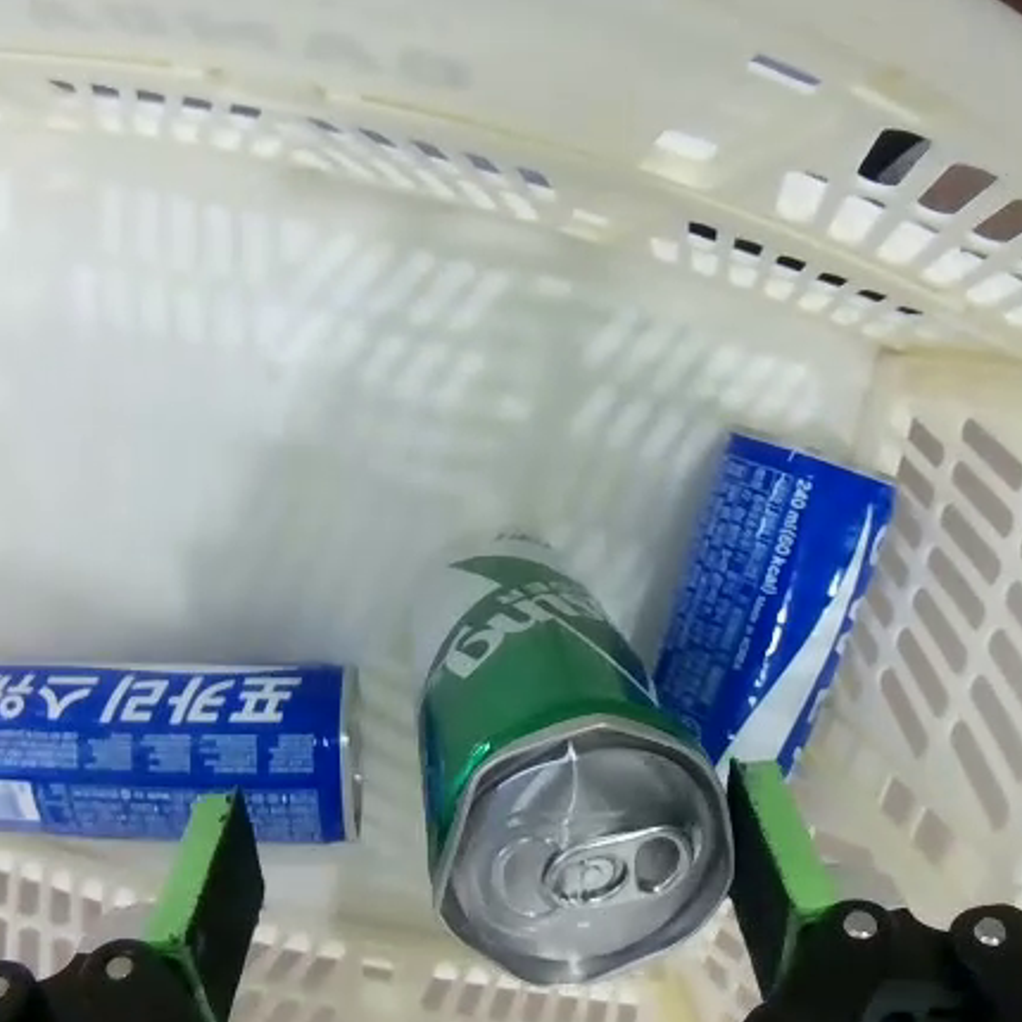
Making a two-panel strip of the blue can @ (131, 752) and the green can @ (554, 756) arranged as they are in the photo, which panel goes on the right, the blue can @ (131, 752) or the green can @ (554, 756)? the green can
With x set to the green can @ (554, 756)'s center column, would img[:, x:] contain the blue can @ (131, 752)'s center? no
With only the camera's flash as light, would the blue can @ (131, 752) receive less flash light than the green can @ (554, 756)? yes
